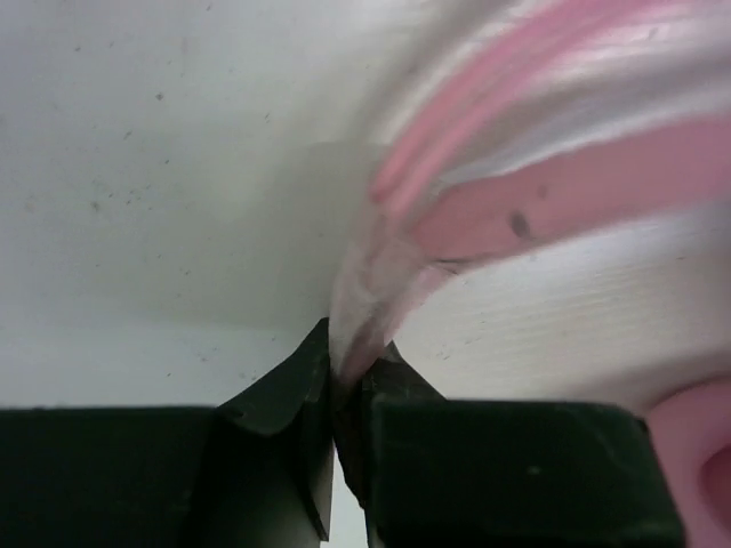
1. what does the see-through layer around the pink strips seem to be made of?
thin clear plastic
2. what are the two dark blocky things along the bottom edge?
They're the fingers of the gripper.
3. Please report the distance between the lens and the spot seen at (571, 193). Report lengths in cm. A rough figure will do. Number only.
14
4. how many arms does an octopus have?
eight
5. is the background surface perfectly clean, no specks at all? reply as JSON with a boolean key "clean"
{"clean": false}
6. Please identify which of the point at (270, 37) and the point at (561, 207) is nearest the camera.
point at (270, 37)
